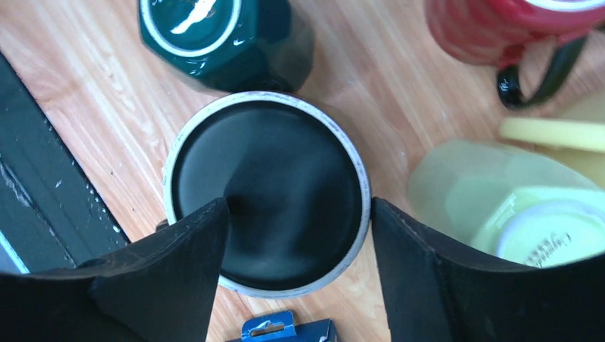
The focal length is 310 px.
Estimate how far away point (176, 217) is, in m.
0.151
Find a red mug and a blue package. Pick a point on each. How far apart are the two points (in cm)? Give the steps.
Red mug: at (484, 30), depth: about 16.1 cm
Blue package: at (272, 328), depth: about 27.2 cm
Offset in the image plane: about 24.8 cm
Depth offset = 27.2 - 16.1 = 11.1 cm
Straight-line distance = sqrt(offset in the image plane^2 + depth offset^2) = sqrt(24.8^2 + 11.1^2) = 27.2 cm
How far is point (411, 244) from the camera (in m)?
0.093
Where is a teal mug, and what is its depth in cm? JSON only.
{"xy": [236, 44], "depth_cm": 13.6}
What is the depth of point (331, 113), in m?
0.241
